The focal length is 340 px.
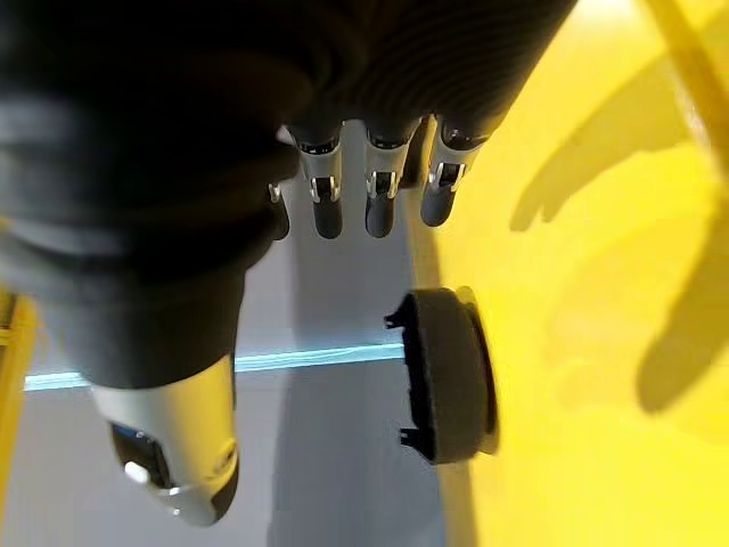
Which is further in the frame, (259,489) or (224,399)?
(259,489)

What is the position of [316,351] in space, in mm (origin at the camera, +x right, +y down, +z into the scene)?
(-99, 164, 858)

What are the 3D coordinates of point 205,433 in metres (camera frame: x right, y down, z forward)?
(-0.038, 0.037, 0.086)

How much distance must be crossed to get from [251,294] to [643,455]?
862mm

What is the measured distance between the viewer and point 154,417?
0.252ft

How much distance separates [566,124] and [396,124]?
0.569 feet

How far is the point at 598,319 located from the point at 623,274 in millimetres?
29

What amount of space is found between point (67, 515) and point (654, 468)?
1047mm

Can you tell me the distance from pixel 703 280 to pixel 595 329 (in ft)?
0.210

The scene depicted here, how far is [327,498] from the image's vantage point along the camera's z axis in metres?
0.741

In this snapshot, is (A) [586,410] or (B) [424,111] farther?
(A) [586,410]

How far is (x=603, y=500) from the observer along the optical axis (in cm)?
18.3

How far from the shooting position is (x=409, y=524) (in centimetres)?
71.0

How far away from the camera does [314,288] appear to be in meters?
0.912

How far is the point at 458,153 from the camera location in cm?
12.4

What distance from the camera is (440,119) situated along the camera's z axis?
0.098 metres

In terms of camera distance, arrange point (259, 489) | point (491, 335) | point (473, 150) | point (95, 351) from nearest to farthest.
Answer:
point (95, 351), point (473, 150), point (491, 335), point (259, 489)

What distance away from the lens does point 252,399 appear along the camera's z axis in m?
0.829

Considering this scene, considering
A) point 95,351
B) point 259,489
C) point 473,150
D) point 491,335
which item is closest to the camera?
point 95,351

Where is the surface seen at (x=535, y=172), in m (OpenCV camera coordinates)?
(0.124, -0.078, 0.238)

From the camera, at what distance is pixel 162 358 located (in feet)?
0.218

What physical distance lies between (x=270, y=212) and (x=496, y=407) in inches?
12.26
